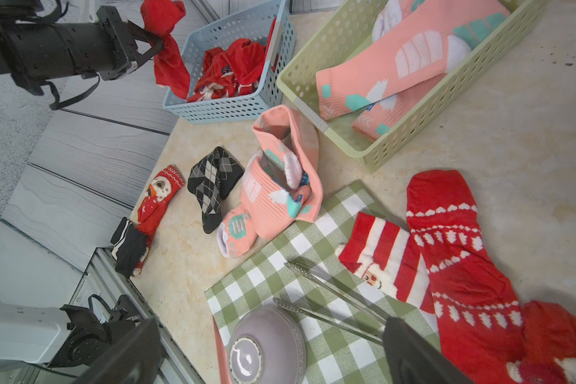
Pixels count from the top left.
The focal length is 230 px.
Which way to the red sock near (476, 304) from the tool tip, left or right?
Right
How far must the end effector move forward until its tips are level with the red sock near (476, 304) in centimeters?
About 10.3 cm
